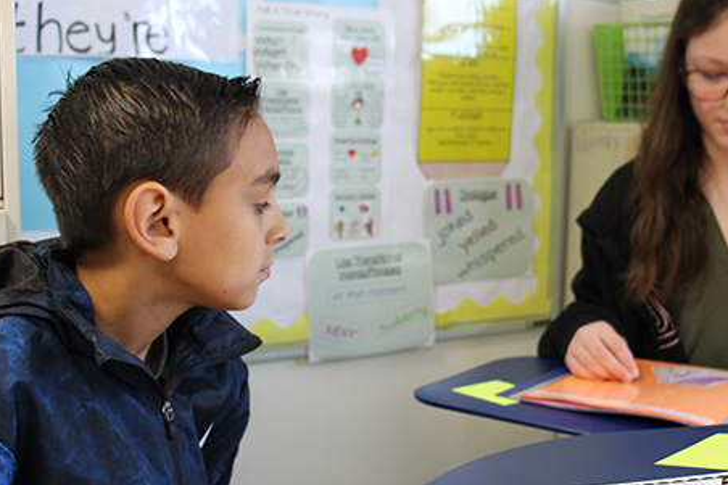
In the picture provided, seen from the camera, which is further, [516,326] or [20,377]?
[516,326]

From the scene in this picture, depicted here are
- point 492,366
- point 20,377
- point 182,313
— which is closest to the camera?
point 20,377

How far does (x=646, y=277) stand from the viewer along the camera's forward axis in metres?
1.62

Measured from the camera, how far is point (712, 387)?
4.42 feet

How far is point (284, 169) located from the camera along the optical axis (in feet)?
5.99

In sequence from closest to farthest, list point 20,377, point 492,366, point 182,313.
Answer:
1. point 20,377
2. point 182,313
3. point 492,366

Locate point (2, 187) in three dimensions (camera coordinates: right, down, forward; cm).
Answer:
(-40, -6, 110)

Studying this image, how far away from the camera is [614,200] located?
1723mm

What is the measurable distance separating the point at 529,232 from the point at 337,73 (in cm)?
58

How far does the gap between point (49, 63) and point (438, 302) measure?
88cm

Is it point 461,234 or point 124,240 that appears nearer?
point 124,240

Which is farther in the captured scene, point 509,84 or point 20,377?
point 509,84

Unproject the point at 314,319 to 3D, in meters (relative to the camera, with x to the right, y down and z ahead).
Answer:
(-0.09, 0.15, 1.87)

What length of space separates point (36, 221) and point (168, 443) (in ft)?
2.26

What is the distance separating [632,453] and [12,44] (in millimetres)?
791

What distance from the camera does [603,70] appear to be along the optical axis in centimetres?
214

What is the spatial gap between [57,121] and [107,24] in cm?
66

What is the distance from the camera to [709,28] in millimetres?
1564

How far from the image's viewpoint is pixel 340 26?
72.7 inches

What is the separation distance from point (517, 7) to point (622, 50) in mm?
249

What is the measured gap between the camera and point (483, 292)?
2.08 meters

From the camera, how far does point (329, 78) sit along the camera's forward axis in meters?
1.84

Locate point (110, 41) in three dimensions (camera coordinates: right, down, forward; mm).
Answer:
(-411, -326, 1635)
